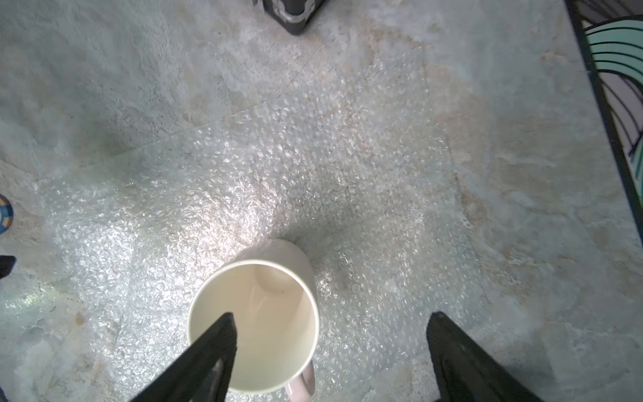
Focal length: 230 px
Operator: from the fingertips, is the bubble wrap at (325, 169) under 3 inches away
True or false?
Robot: false
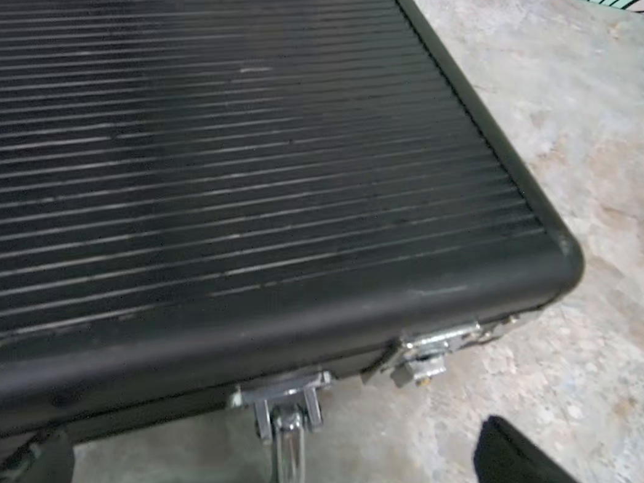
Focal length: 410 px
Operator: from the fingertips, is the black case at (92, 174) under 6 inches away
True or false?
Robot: true
